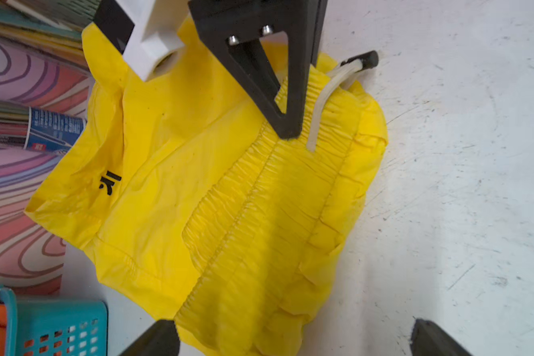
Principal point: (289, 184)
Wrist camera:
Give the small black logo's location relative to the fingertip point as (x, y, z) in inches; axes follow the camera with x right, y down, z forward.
(-9.4, -2.1, 10.1)
